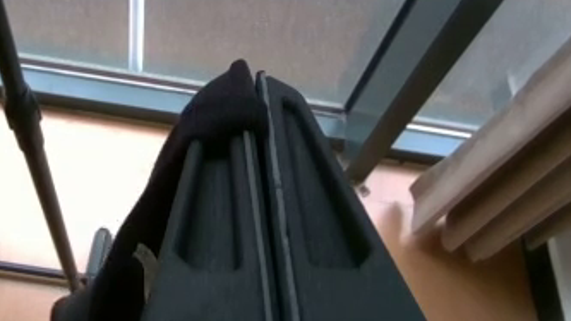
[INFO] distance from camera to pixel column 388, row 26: 1.29 m.
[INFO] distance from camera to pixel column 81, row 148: 1.40 m.
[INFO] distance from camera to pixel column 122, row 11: 1.27 m.
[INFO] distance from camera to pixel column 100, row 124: 1.44 m.
